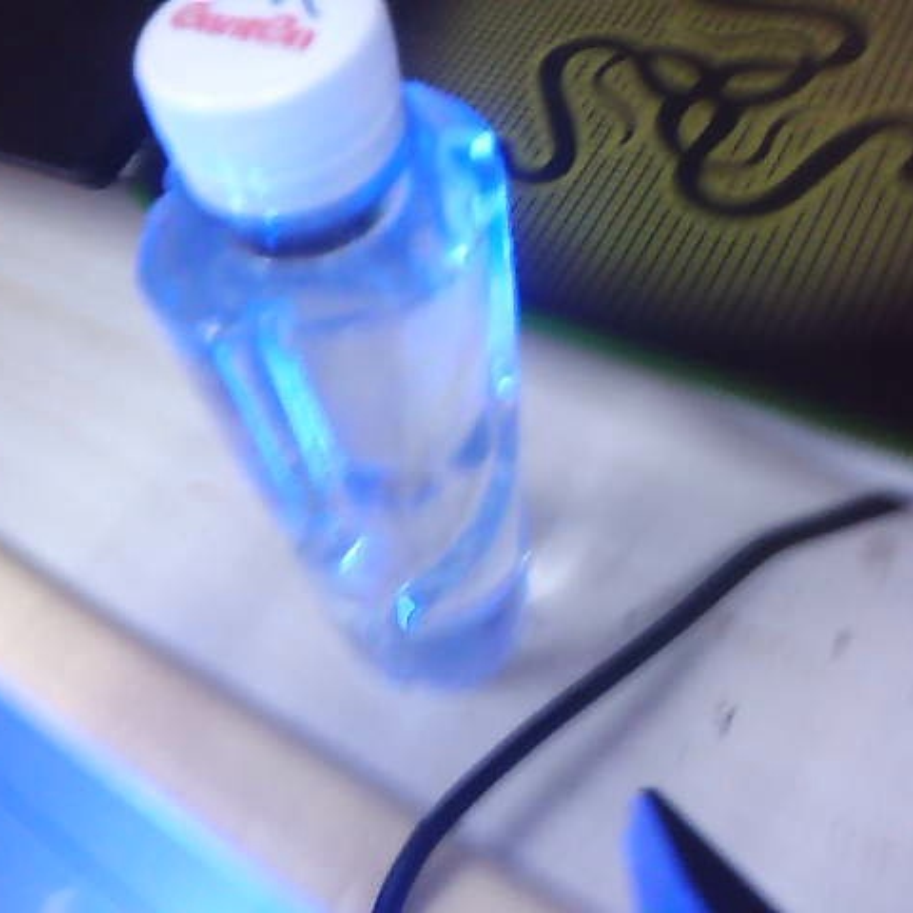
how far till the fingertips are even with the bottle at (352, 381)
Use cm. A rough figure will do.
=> 5
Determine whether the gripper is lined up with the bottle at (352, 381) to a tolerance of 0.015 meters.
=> Nope.
